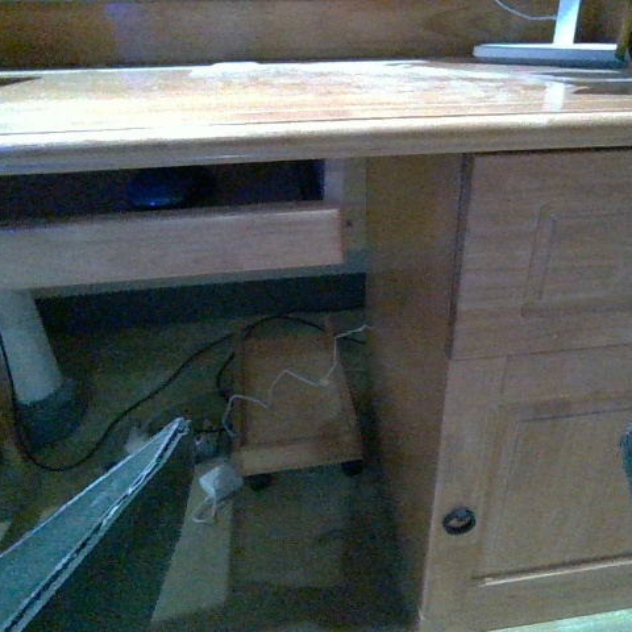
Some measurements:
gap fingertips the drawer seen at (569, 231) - 402 mm
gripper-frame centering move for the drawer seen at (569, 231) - right by 170 mm, then down by 88 mm
